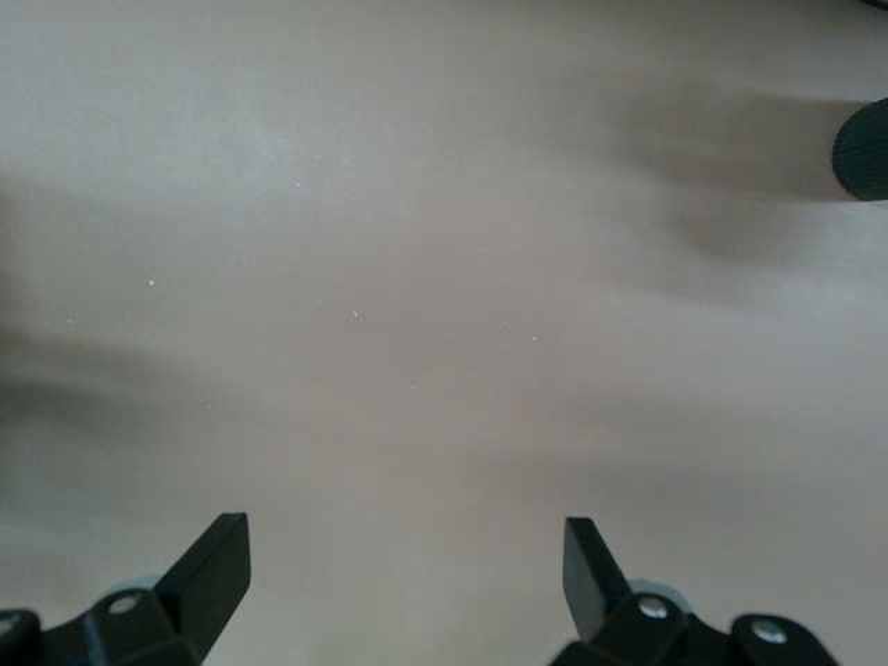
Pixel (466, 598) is 0.0 cm above the table.
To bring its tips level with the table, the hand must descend 40.6 cm.
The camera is 55.6 cm above the table.
